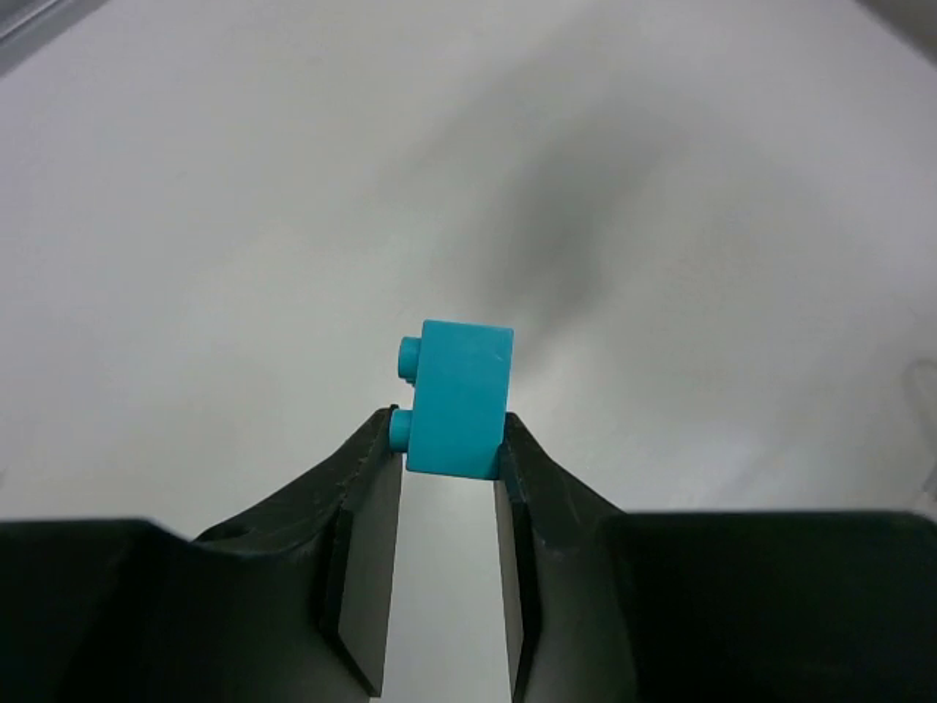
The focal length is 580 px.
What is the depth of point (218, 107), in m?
0.426
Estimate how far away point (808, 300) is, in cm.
43.0
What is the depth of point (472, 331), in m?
0.117
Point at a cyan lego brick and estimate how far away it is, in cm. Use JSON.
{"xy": [457, 365], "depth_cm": 11.6}
